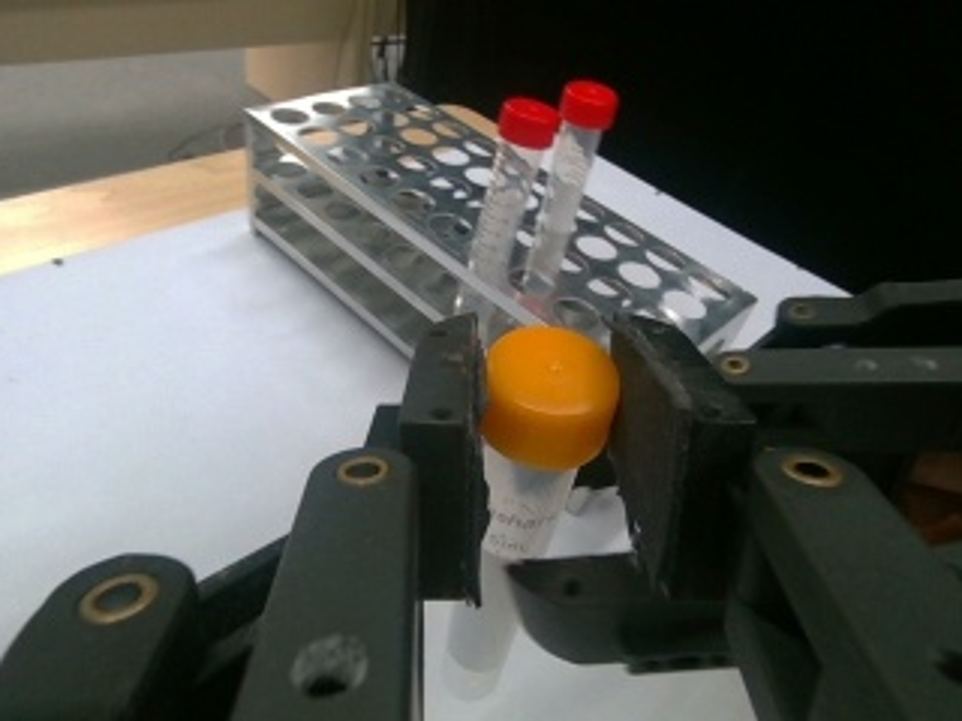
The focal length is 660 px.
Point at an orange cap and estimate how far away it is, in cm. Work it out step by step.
Pixel: (551, 368)
Endpoints: (545, 466), (557, 328)
Apparent size = sqrt((557 - 545)^2 + (466 - 328)^2) = 139 px
True size: about 2.2 cm
Distance = focal length * true size / apparent size = 660 * 2.2 / 139 = 10.4 cm
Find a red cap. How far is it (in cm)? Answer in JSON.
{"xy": [590, 100], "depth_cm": 24.8}
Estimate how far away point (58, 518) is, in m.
0.226
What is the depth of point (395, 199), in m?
0.291
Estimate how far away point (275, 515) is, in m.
0.244
